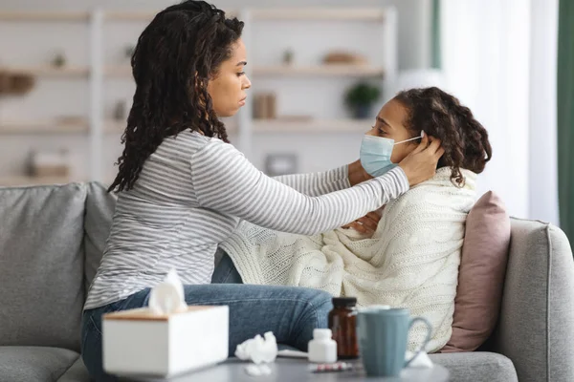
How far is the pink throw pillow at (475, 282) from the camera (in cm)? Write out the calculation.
Edges: (496, 193), (464, 352)
Physical span ≈ 32.6 cm
Span in pixels = √((496 - 464)² + (352 - 193)²) = 162 px
Focal length ≈ 1380 px
Depth = focal length × physical span / span in pixels = 1380 × 32.6 / 162 = 277.7 cm
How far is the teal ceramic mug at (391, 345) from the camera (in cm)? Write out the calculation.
Edges: (356, 335), (430, 335)
Physical span ≈ 11.5 cm
Span in pixels = 430 - 356 = 74 px
Depth = focal length × physical span / span in pixels = 1380 × 11.5 / 74 = 214.5 cm
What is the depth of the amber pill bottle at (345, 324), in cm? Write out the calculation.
Edges: (342, 296), (344, 359)
Physical span ≈ 10.6 cm
Span in pixels = √((344 - 342)² + (359 - 296)²) = 63 px
Depth = focal length × physical span / span in pixels = 1380 × 10.6 / 63 = 232.2 cm
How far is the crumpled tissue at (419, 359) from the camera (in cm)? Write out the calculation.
Edges: (404, 358), (431, 359)
Physical span ≈ 4.2 cm
Span in pixels = √((431 - 404)² + (359 - 358)²) = 27 px
Depth = focal length × physical span / span in pixels = 1380 × 4.2 / 27 = 214.7 cm
